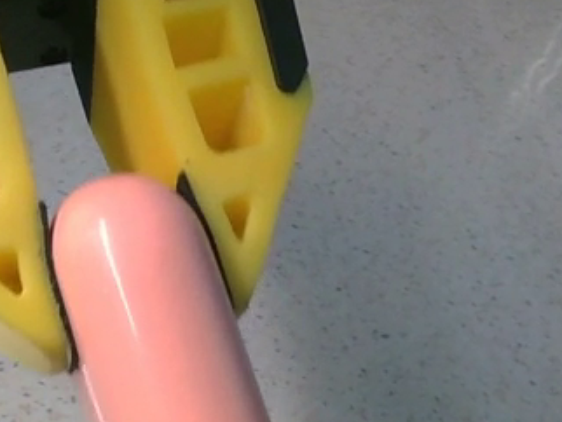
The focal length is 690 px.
1. Camera-wise, the spot at (x=292, y=363) or the spot at (x=250, y=208), which is closer? Tell me briefly.
Should be the spot at (x=250, y=208).
2. Tell me the distance between the spot at (x=369, y=32) and the spot at (x=365, y=374). (in mm) Tell me briefly.
approx 341 mm
3. What's the z-distance of the spot at (x=369, y=32) from the camera (mm)? Tell me briefly.
Depth: 629 mm.
4. How far does the camera sit from the spot at (x=538, y=54) (mm)? Tell me briefly.
Approximately 656 mm.
5. Tell me how far into the scene the spot at (x=365, y=374) sits, measured from the camera. (in mm) Tell me briefly.
It's 399 mm away.
6. What's the range from the camera to the spot at (x=137, y=154) (mm)? Tell me briefly.
Its depth is about 114 mm.
7. Check: the spot at (x=487, y=72) nearer than 1000 mm to camera? Reply YES or NO.
YES
